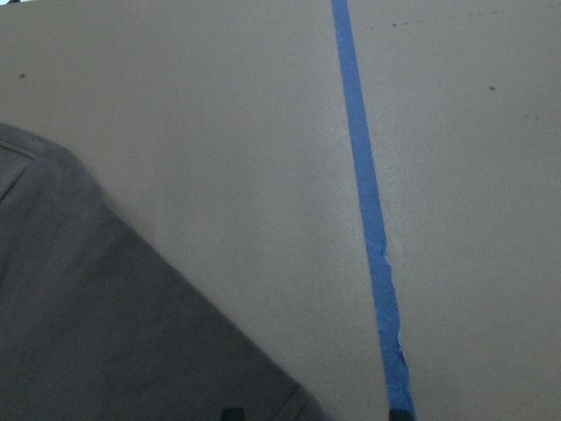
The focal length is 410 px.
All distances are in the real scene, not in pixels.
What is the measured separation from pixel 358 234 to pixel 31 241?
0.565 ft

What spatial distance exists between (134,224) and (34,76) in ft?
0.473

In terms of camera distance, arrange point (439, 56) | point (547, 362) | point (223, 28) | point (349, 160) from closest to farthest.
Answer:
point (547, 362) → point (349, 160) → point (439, 56) → point (223, 28)

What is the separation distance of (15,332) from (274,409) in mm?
131

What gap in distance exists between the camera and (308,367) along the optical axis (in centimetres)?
17.4

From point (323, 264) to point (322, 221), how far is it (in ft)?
0.073

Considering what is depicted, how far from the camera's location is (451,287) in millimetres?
182

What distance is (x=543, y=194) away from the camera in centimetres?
19.6

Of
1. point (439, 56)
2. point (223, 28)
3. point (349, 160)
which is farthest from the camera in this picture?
point (223, 28)

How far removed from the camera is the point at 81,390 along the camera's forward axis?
0.593 ft

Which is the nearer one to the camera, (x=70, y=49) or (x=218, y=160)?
(x=218, y=160)

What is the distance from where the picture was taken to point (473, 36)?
0.244m

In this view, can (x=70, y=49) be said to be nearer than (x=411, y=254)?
No

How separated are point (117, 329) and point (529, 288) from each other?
0.617 ft

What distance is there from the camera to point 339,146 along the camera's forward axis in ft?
0.724

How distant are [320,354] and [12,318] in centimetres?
15.2

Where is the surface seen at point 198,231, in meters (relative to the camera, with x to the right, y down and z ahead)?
(-0.043, 0.011, 0.209)

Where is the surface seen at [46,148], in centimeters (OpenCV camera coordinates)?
(-14.0, -3.6, 24.1)

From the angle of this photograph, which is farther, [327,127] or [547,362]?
[327,127]

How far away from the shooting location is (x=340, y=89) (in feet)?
0.780

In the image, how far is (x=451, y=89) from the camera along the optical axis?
0.229 m

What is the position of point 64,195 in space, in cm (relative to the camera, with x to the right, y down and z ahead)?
(-12.1, -0.8, 22.6)

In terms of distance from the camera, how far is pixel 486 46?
23.9 cm
